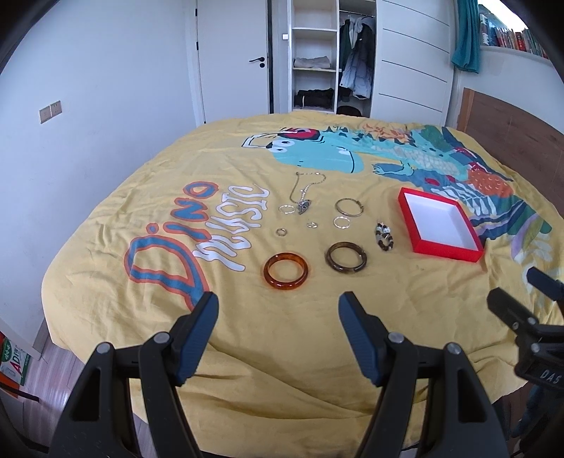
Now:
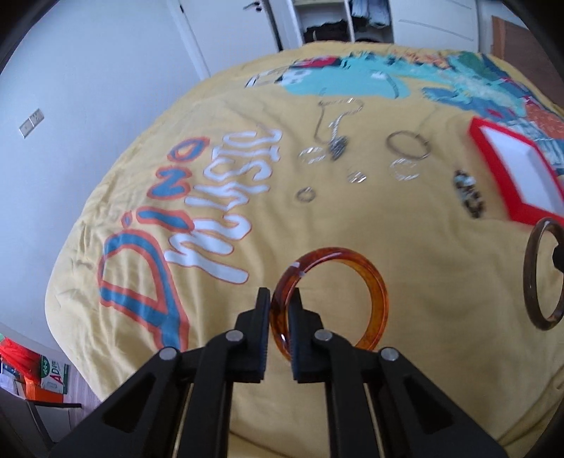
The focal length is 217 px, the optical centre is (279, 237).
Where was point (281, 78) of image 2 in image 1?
[271, 145]
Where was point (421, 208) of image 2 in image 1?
[348, 243]
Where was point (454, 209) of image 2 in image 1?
[371, 245]
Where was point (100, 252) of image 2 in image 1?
[125, 247]
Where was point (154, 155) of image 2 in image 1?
[170, 186]
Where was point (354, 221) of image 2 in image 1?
[307, 247]
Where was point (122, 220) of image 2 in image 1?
[147, 228]
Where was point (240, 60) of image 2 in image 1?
[234, 110]
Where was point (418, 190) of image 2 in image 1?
[348, 234]
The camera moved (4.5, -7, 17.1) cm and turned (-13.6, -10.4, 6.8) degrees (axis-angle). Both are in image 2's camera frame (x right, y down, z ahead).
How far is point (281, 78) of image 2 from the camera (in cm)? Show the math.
In image 1: (271, 145)
Lens distortion: too large to triangulate
Depth: about 52.1 cm
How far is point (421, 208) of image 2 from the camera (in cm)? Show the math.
In image 1: (348, 243)
Lens distortion: too large to triangulate
Depth: about 20.2 cm
